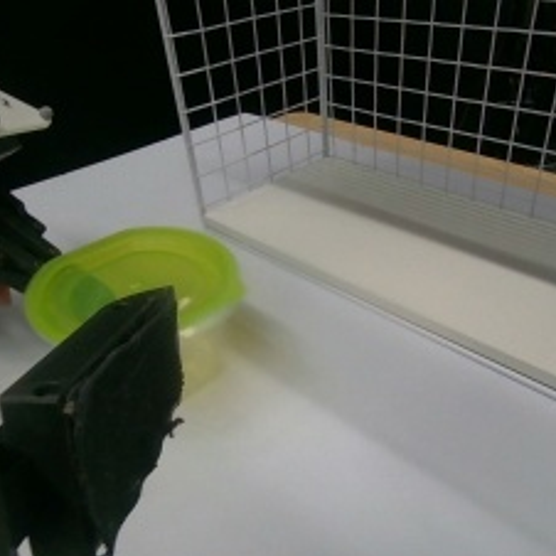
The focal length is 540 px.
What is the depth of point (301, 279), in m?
0.381
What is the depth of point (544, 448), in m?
0.256
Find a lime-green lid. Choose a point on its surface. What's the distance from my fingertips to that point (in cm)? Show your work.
Where the fingertips would meet: pixel (375, 325), depth ≈ 11.2 cm
Lime-green lid: pixel (143, 259), depth ≈ 30.9 cm
Forward = object depth - fingertip depth = 30.9 - 11.2 = 19.7 cm
Right of the fingertips ≈ -11.9 cm
Down from the fingertips ≈ -2.7 cm
Distance = √(forward² + right² + down²) = √(19.7² + (-11.9)² + (-2.7)²) = 23.2 cm
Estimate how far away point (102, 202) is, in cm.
49.2
